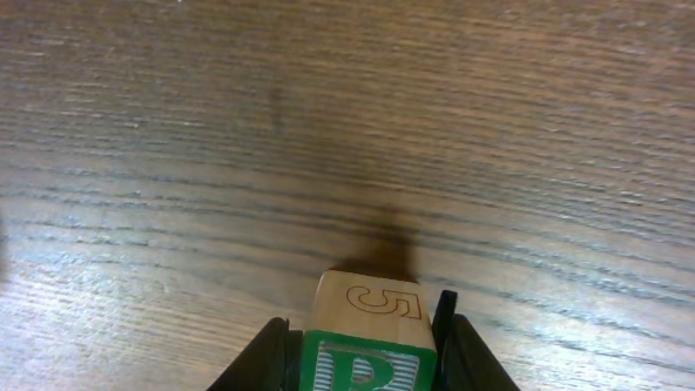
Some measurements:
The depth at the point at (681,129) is 0.096 m.
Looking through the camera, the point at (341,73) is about 0.099 m away.
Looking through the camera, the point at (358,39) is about 0.096 m away.
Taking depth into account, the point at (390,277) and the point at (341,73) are 0.060 m apart.
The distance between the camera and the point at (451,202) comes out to 0.106 m.
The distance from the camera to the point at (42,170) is 0.113 m.
